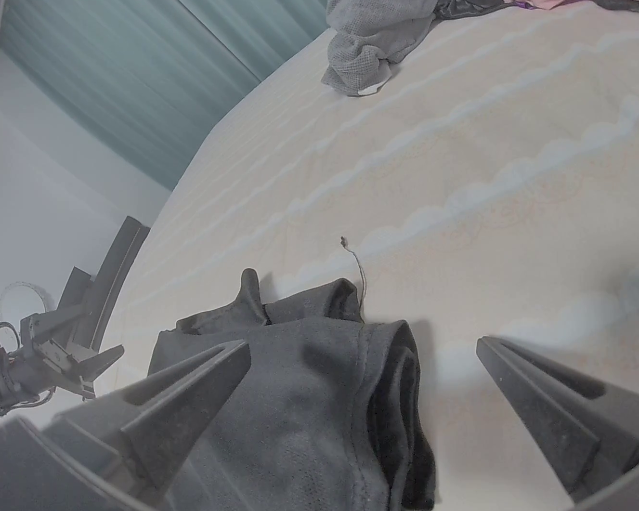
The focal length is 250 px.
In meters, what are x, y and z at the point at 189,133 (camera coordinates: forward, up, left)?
(1.747, 0.928, 1.061)

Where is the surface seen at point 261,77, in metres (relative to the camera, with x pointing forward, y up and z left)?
(1.323, 1.093, 0.399)

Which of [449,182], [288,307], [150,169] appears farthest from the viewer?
[150,169]

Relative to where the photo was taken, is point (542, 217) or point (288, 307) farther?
point (288, 307)

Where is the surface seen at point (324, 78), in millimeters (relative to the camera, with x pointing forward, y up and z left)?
(285, 236, 0)

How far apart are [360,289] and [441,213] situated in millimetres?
63

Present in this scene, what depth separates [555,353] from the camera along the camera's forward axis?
0.065 m

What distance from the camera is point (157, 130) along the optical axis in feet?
5.692

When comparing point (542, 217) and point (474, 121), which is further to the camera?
point (474, 121)

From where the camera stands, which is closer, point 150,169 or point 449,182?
point 449,182

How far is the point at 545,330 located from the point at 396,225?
0.314ft

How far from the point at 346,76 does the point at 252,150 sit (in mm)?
250

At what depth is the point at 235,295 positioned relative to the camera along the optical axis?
23.6 cm

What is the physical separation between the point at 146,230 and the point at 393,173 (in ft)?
8.680

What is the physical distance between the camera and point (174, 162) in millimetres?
2037

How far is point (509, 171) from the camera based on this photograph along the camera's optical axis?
0.103 meters

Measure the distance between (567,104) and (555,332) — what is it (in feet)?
0.436

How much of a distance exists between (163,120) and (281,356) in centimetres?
223.4

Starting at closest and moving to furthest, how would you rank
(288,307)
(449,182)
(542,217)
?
(542,217), (449,182), (288,307)

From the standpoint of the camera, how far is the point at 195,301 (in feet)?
0.975

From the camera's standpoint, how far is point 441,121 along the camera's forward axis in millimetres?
152

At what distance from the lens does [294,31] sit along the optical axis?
1.056 m

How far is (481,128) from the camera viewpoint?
125 mm
